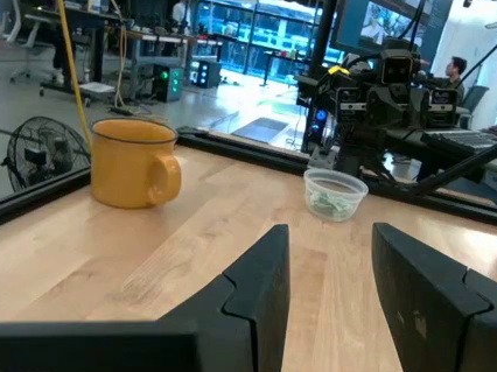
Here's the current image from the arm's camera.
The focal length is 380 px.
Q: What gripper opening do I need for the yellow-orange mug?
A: approx. 11.0 centimetres
